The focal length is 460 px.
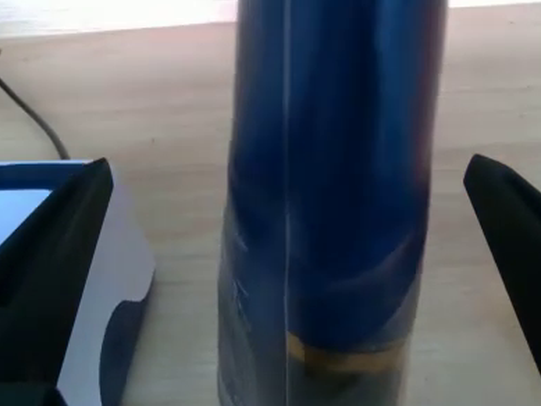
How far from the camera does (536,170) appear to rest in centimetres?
27.2

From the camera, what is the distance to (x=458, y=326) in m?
0.197

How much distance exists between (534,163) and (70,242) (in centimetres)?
27.3

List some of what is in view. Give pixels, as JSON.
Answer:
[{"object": "blue package", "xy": [337, 178]}]

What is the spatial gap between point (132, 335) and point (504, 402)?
0.144 meters

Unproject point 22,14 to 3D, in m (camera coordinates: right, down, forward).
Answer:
(-0.235, -0.179, 0.422)

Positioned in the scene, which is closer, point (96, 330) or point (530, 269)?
point (530, 269)

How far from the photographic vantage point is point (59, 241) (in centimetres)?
8.8

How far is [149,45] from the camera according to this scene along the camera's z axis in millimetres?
404

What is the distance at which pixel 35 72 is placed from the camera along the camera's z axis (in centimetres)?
37.7

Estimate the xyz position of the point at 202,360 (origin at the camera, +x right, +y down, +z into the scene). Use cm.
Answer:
(-2.8, 6.5, 18.9)

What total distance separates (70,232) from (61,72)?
0.333 meters

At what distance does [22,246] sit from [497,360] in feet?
0.583

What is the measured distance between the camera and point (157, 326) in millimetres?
202

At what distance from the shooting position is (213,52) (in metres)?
0.385

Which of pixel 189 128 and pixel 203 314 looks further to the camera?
pixel 189 128

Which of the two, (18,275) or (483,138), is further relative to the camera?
(483,138)

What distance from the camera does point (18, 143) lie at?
1.006ft
